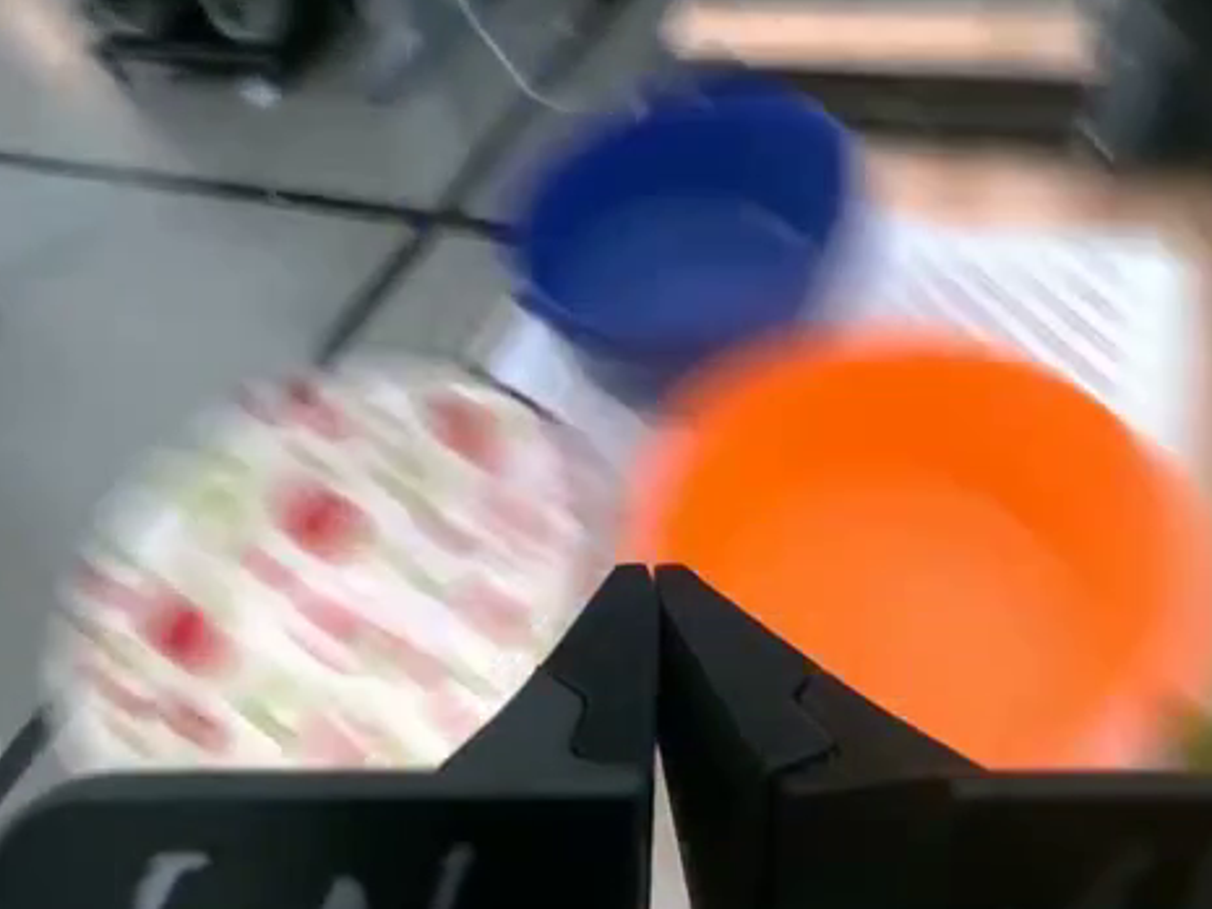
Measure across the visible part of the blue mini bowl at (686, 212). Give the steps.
Actual span ≈ 12.0 cm
Edge pixels: (533, 311), (850, 141)
Apparent span = sqrt((850 - 533)^2 + (311 - 141)^2) = 360 px
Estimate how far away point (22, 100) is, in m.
3.256
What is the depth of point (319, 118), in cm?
269.5
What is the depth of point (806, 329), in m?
0.265
